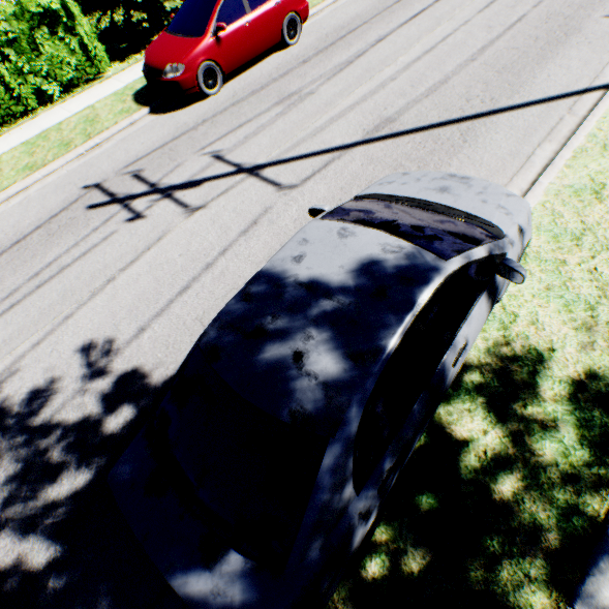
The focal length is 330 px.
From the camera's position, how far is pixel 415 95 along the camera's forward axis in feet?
22.8

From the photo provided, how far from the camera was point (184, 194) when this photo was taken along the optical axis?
6.39m

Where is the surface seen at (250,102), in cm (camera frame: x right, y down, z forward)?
(-128, -484, 807)

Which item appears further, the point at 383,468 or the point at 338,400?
the point at 383,468

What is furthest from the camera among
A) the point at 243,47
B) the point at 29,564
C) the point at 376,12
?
the point at 376,12

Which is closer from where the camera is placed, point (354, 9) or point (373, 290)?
point (373, 290)

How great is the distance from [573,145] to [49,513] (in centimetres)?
851

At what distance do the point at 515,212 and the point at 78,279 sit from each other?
6.30 m

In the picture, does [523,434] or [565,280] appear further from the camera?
[565,280]

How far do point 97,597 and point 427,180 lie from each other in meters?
5.42

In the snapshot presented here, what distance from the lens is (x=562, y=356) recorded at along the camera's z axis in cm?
338

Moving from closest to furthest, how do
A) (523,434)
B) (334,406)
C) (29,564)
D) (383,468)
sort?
(334,406)
(383,468)
(523,434)
(29,564)

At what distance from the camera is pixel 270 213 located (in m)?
5.64

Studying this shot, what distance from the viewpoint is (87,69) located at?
10.3 meters

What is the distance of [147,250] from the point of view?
566 centimetres

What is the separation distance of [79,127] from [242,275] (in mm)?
7398

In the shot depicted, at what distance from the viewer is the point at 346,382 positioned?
202cm

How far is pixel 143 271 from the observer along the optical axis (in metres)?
5.39

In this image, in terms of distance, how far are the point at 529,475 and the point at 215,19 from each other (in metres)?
10.5

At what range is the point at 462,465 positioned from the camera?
118 inches

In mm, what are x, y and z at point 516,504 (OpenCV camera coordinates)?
(1820, 1711, 2767)

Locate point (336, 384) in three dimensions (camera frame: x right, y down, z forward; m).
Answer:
(0.20, 0.49, 2.03)

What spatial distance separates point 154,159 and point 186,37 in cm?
338
